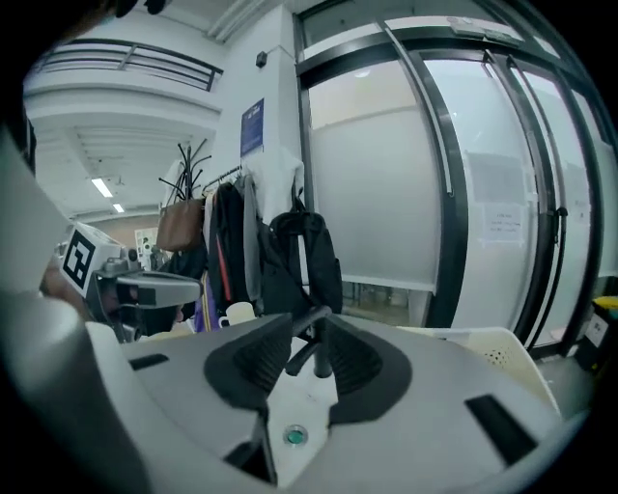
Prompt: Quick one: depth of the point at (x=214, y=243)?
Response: 71.9 centimetres

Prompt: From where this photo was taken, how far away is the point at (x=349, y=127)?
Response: 90.3 centimetres

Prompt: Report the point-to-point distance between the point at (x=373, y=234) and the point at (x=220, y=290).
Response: 102.3 centimetres

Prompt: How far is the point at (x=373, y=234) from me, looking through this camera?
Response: 96.6 centimetres

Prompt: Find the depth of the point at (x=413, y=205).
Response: 78.5 centimetres

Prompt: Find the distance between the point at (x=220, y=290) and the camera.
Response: 71.9 centimetres

